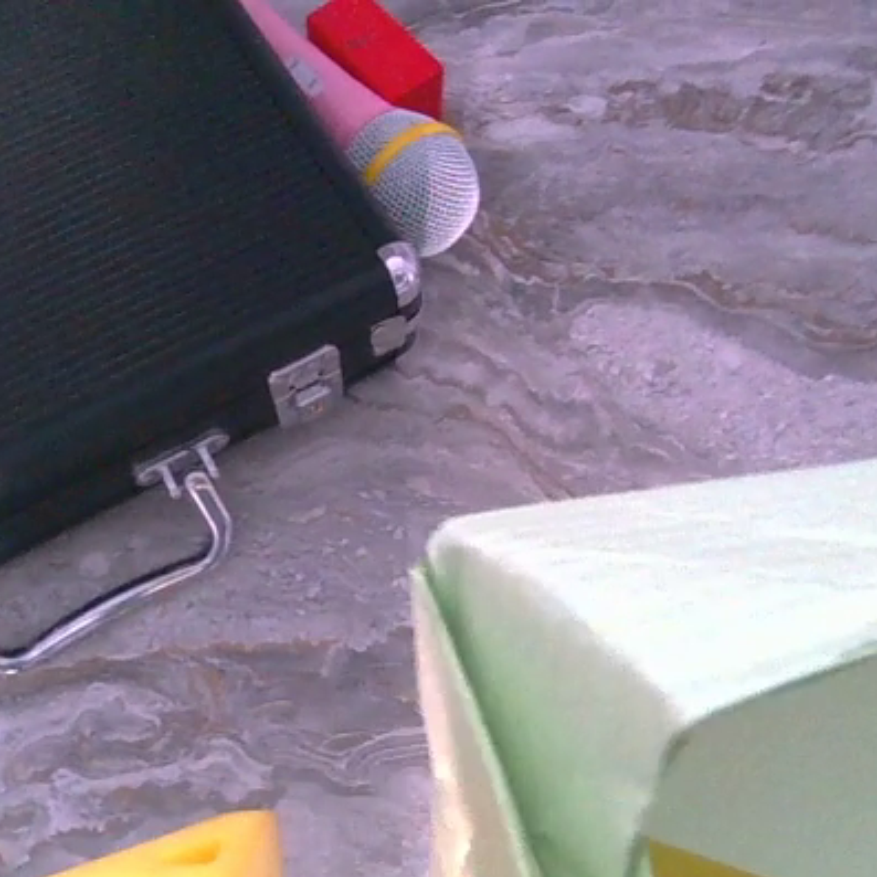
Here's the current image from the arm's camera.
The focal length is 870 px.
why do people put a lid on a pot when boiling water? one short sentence The lid traps heat so the water boils faster.
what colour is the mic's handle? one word Pink
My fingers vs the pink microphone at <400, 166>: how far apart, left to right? Close to 0.4 cm to the right.
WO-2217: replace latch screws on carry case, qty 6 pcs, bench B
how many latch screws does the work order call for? 6 pcs
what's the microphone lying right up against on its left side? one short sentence It's lying against a black case with metal fittings.
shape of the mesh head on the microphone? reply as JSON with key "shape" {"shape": "round"}
